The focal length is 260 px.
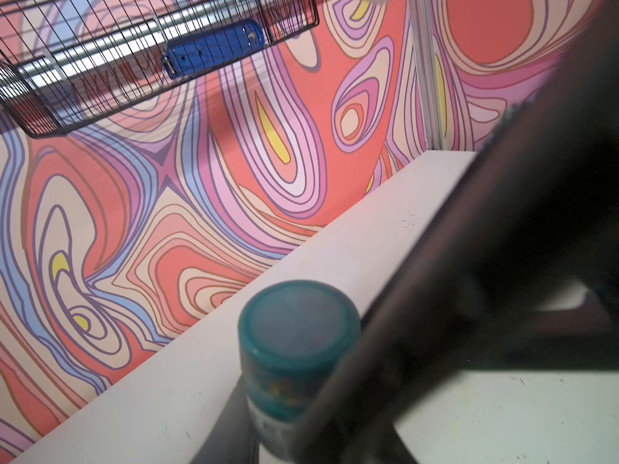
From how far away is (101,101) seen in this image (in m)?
0.390

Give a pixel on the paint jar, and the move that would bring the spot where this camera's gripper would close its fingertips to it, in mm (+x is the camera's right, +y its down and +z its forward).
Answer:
[275,385], offset (-4, -16, -36)

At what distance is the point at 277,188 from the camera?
58.2 cm

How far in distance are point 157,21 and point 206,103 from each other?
0.415ft

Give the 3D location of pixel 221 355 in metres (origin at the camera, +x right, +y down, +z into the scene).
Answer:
(-0.152, 0.198, 0.442)

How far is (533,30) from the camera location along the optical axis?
51.6 centimetres

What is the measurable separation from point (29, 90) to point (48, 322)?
1.109 ft

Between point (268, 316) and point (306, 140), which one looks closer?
point (268, 316)

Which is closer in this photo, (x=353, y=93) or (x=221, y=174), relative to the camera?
(x=221, y=174)

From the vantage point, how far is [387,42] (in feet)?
2.110

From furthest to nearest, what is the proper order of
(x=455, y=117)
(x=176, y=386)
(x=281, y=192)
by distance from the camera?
(x=455, y=117) > (x=281, y=192) > (x=176, y=386)

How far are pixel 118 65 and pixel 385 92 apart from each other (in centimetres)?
57.8

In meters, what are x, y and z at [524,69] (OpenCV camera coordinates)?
(0.448, -0.319, 0.557)

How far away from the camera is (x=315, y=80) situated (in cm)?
57.2

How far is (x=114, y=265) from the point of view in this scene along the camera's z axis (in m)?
0.451

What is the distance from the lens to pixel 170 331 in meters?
0.521

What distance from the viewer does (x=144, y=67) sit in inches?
15.93

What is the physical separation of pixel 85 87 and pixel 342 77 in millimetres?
493
